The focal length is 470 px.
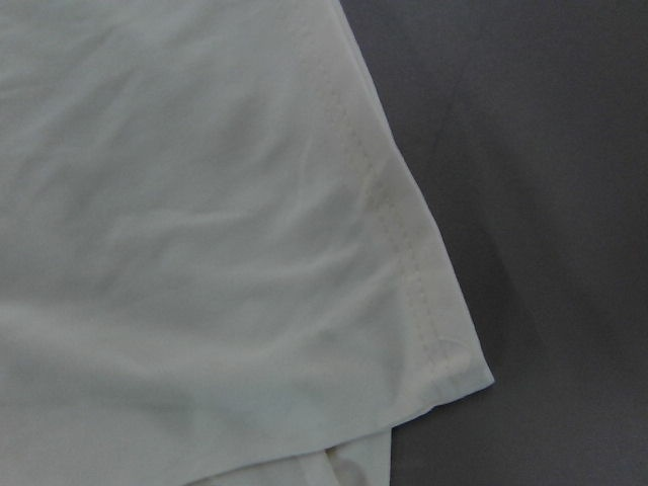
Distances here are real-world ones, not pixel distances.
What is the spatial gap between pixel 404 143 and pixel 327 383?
92mm

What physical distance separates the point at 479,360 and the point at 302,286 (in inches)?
2.66

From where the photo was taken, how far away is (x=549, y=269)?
16.6cm

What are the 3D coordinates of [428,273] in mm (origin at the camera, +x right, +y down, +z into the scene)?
(36, 11, 165)

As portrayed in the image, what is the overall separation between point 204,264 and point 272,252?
0.086 ft

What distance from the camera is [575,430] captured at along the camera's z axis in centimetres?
16.4

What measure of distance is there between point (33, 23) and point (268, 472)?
19.5cm

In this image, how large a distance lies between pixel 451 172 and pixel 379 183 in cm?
2.7

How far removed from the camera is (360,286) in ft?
0.549

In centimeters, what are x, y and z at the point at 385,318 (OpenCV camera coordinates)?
(2.1, 2.7, 16.6)

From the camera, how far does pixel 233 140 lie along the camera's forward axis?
0.173 meters

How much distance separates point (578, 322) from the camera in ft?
0.539

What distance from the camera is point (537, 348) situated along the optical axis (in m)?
0.166

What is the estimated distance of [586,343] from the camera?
0.164 meters

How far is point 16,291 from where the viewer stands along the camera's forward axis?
0.591 ft

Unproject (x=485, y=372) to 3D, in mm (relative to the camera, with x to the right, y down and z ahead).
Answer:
(56, 46, 164)

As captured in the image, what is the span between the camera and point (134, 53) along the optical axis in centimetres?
17.9
